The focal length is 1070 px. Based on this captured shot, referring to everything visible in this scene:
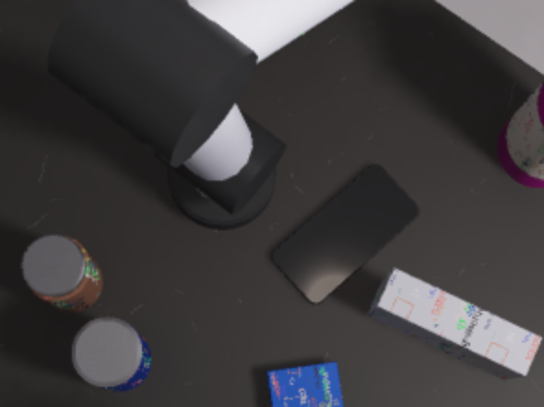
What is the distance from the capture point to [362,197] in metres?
1.152

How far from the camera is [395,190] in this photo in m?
1.155

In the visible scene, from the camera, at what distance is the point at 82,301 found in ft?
3.505

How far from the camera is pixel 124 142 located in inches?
45.82

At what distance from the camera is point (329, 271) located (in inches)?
44.62

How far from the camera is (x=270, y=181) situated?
1124 millimetres

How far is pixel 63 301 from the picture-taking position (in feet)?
3.369

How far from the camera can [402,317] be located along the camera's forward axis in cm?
104.8

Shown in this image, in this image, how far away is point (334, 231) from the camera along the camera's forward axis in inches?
45.00

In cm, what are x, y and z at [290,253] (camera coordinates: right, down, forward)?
(2.0, 5.3, 113.6)

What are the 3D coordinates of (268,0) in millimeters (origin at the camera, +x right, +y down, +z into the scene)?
(-2, -125, 675)
